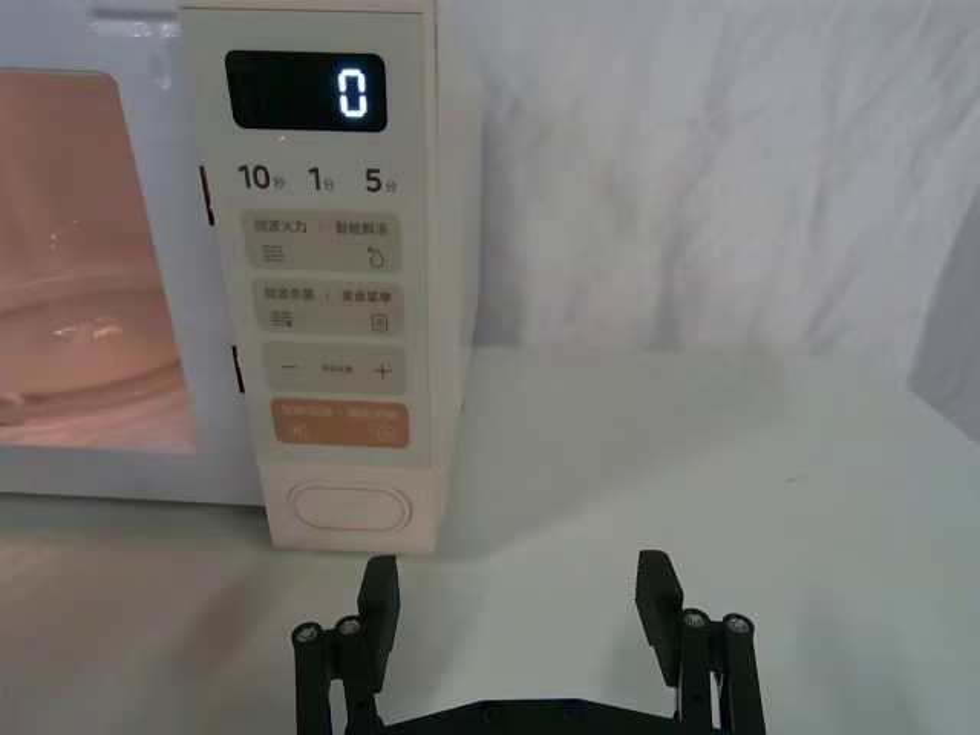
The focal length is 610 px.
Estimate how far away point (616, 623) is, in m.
0.278
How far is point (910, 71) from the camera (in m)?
0.514
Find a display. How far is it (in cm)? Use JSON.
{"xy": [307, 92], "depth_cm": 20.0}
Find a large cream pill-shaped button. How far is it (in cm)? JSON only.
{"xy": [349, 506], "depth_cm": 28.1}
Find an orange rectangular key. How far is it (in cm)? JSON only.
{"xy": [340, 421], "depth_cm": 25.9}
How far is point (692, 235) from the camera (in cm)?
57.5
